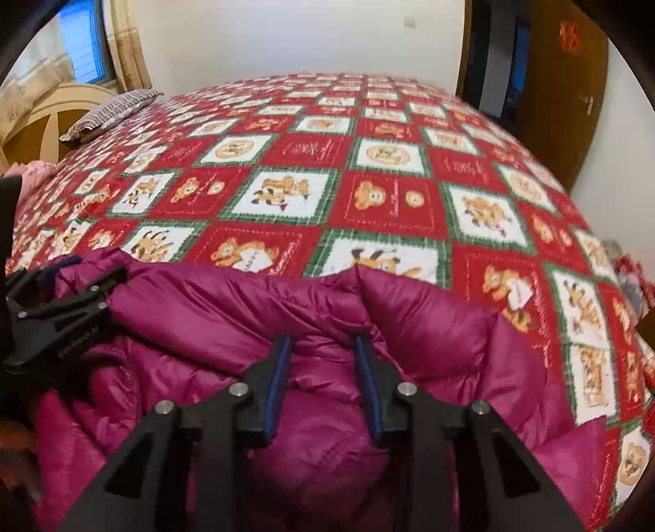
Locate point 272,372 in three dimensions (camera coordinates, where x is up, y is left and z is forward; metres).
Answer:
(-0.035, 0.018, 0.089)

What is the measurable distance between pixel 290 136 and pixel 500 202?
27.2 centimetres

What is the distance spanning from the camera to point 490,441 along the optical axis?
49 millimetres

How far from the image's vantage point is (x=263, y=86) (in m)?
0.649

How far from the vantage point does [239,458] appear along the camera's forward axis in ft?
0.176

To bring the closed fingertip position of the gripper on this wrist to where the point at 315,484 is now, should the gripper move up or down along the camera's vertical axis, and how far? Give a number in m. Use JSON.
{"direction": "down", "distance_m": 0.037}

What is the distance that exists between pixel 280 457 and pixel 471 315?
11.1cm

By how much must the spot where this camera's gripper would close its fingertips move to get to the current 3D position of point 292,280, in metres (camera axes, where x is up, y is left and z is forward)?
(0.036, 0.016, 0.005)

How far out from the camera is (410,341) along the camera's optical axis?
11.4 centimetres

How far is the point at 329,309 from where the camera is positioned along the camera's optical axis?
4.78 inches

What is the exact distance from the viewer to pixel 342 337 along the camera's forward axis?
0.388 feet

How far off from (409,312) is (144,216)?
0.260 m

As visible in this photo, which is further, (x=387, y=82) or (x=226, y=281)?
(x=387, y=82)

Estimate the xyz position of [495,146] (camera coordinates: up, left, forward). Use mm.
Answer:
(237, -313, 318)

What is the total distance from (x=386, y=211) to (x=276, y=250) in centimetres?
9.4

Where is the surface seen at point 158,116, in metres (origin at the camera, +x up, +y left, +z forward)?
(0.545, 0.541, 0.575)

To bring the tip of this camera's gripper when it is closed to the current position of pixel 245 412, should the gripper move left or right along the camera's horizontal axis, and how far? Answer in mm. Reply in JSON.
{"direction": "left", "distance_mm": 25}

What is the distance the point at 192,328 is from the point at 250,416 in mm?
68

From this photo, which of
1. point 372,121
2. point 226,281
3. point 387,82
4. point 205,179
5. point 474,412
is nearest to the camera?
point 474,412

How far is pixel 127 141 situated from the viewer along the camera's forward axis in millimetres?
449

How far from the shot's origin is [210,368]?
114mm

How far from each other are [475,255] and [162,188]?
0.326 meters

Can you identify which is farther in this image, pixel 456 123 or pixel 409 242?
pixel 456 123

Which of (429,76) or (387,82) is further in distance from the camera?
(429,76)

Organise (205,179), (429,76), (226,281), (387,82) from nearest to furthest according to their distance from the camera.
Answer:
(226,281) < (205,179) < (387,82) < (429,76)

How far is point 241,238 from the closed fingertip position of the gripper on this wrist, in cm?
10.5

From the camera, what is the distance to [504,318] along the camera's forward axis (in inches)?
4.34
